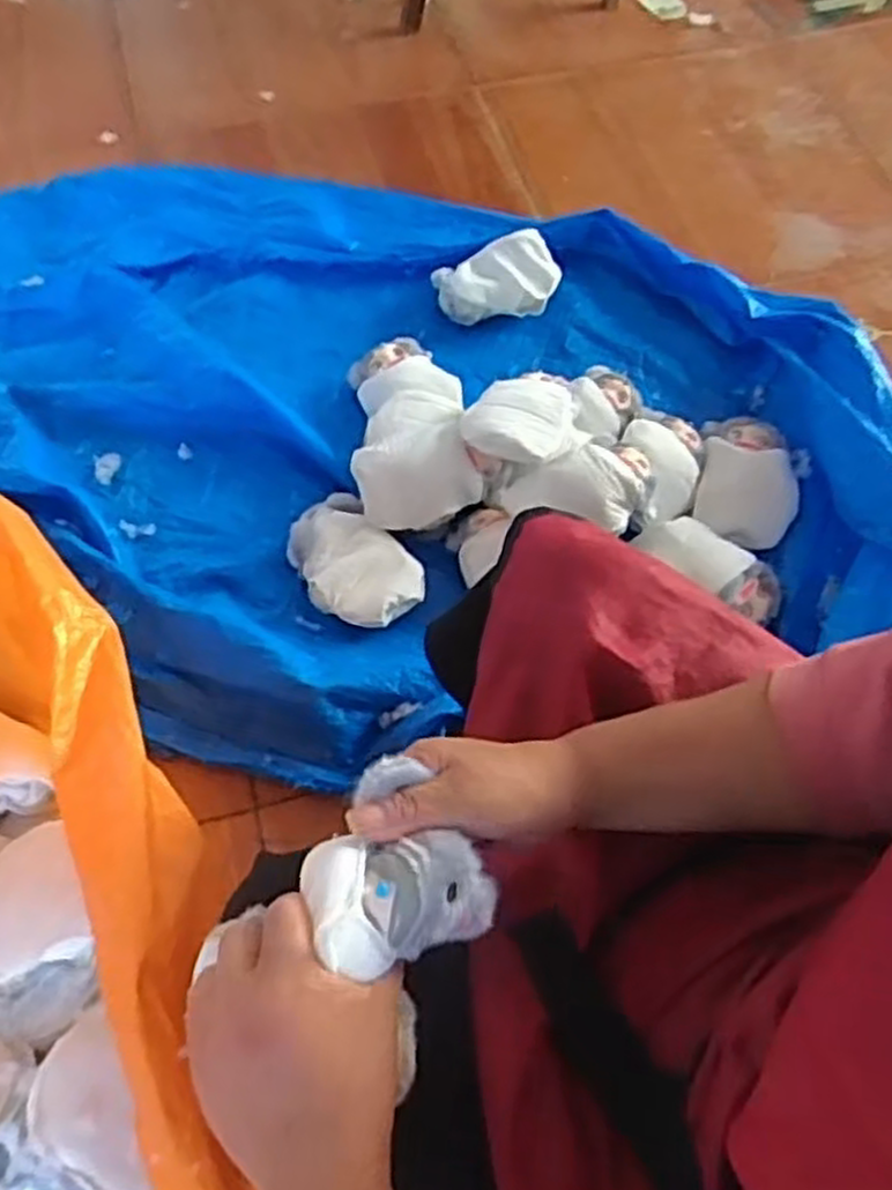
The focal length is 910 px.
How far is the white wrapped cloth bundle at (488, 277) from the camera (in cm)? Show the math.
Edge pixels: (443, 314), (554, 259)
Physical size ~ 18.2 cm
Apparent size = sqrt((554 - 443)**2 + (314 - 259)**2) = 124 px
Depth = focal length * physical size / apparent size = 910 * 18.2 / 124 = 133.6 cm
